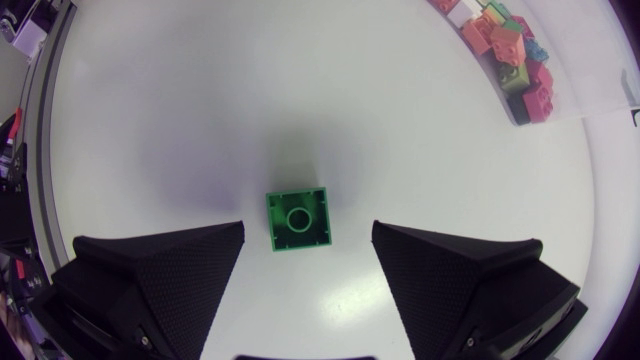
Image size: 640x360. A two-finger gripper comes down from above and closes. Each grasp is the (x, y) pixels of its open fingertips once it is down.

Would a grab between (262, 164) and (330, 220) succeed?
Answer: No

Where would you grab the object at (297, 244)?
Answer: [[252, 221], [343, 212]]

